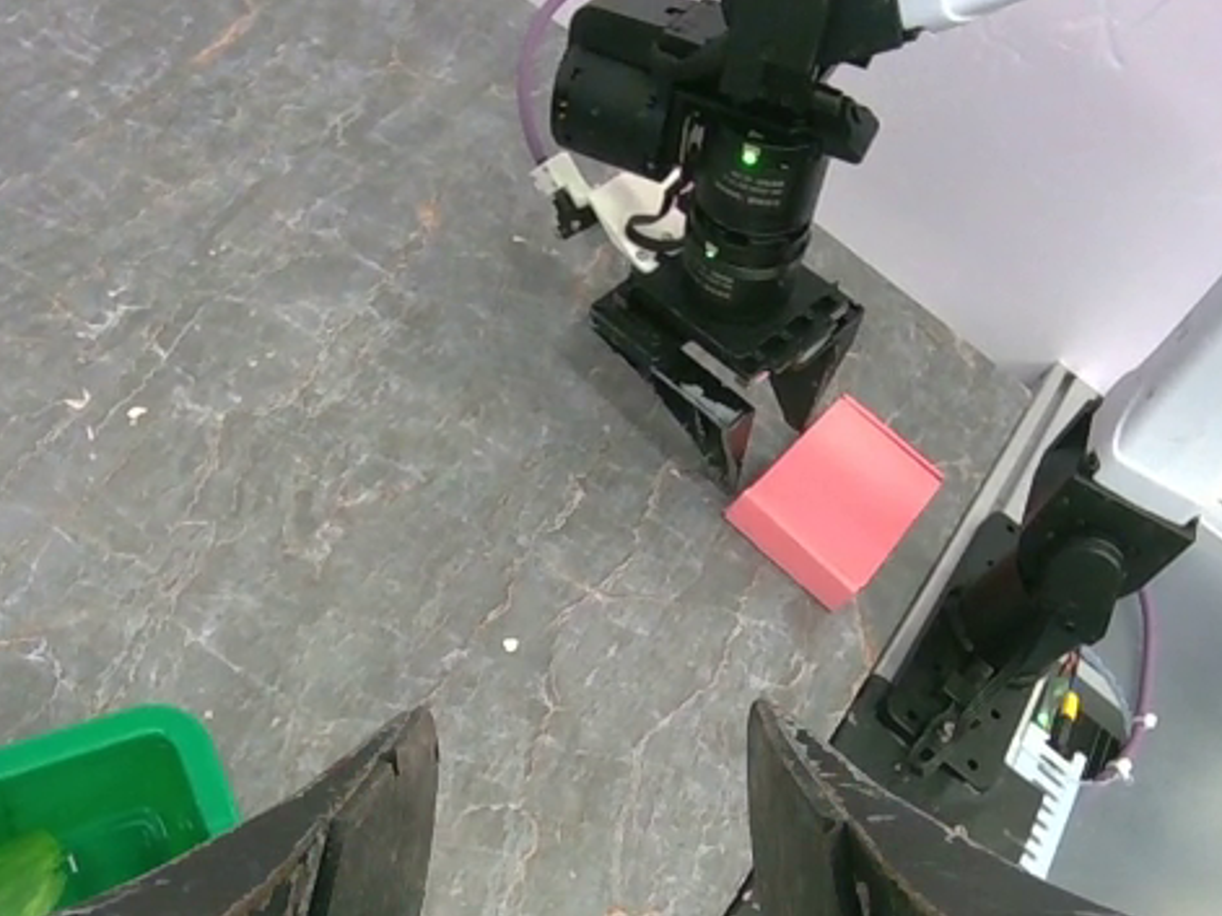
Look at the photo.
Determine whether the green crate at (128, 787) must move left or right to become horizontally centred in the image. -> right
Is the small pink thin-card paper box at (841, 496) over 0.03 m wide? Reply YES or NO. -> YES
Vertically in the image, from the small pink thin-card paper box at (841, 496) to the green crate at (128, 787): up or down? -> down
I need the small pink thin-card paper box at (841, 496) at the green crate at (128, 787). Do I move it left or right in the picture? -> left
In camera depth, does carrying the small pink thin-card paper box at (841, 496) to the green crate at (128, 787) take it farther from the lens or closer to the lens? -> closer
